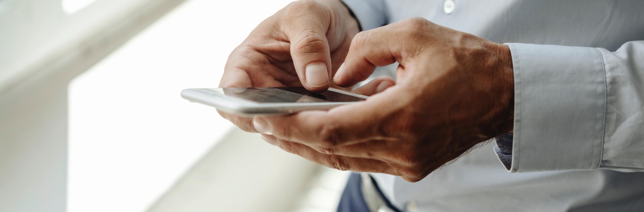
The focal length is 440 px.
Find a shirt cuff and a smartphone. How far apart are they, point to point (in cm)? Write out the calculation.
Shirt cuff: pixel (556, 108), depth ≈ 30.3 cm
Smartphone: pixel (270, 99), depth ≈ 30.0 cm
Offset across the image ≈ 19.6 cm
Depth offset = 30.3 - 30.0 = 0.3 cm
Total distance = √(offset across the image² + depth offset²) = √(19.6² + 0.3²) = 19.6 cm
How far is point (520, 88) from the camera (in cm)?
29.8
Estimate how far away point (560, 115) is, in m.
0.304
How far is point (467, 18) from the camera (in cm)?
40.4
